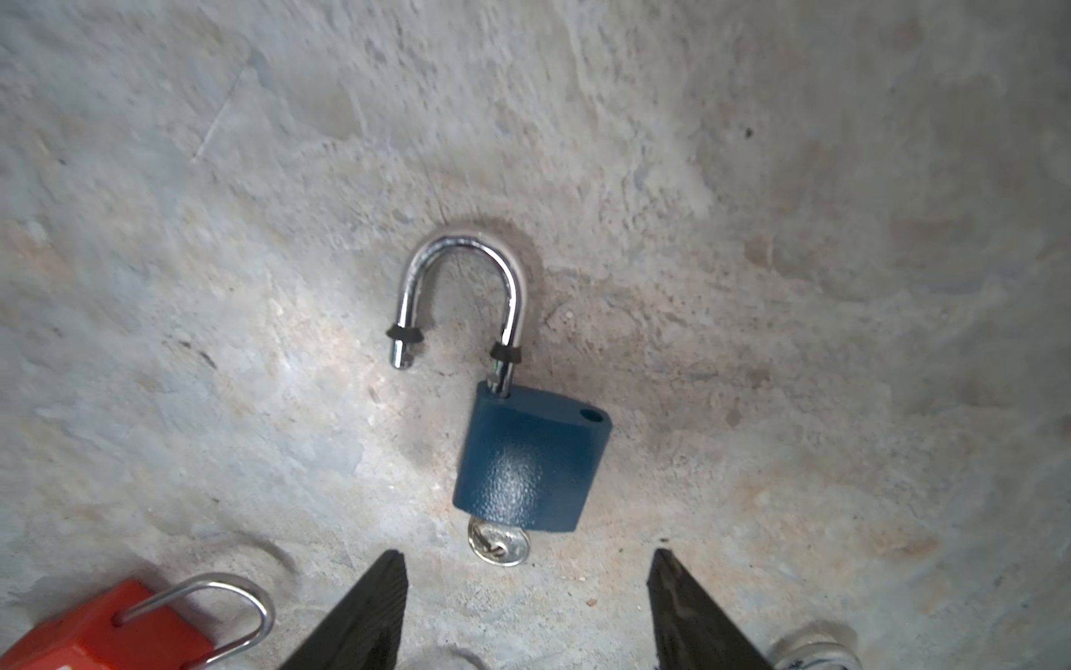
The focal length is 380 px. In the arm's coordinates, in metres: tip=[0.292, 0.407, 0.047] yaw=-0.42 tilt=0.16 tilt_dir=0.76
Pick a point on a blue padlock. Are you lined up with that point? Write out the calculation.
Blue padlock: at (527, 463)
Where the gripper would land: (506, 500)
Offset right in the picture ≈ 0.005 m
Offset up in the picture ≈ 0.024 m
Picture right, in the arm's axes = (cos(yaw), sin(yaw)) = (cos(-0.42), sin(-0.42)) = (0.913, -0.408)
Picture up, in the arm's axes = (-sin(yaw), cos(yaw)) = (0.408, 0.913)
Move = offset right · picture right + offset up · picture up = 0.005 · (0.913, -0.408) + 0.024 · (0.408, 0.913) = (0.014, 0.020) m
Goal = tip + move = (0.292, 0.407) + (0.014, 0.020) = (0.306, 0.427) m
Distance to move = √(0.014² + 0.020²) = 0.024 m
Lined up (within 0.02 m)? 0.024 ≥ 0.02, so no
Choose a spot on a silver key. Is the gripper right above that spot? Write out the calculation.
Silver key: at (498, 545)
Where the gripper would land: (506, 500)
Offset right in the picture ≈ -0.003 m
Offset up in the picture ≈ -0.017 m
Picture right, in the arm's axes = (cos(yaw), sin(yaw)) = (cos(-0.42), sin(-0.42)) = (0.913, -0.408)
Picture up, in the arm's axes = (-sin(yaw), cos(yaw)) = (0.408, 0.913)
Move = offset right · picture right + offset up · picture up = -0.003 · (0.913, -0.408) + (-0.017) · (0.408, 0.913) = (-0.010, -0.014) m
Goal = tip + move = (0.292, 0.407) + (-0.010, -0.014) = (0.282, 0.393) m
Distance to move = √((-0.010)² + (-0.014)²) = 0.017 m
Lined up (within 0.02 m)? 0.017 < 0.02, so yes
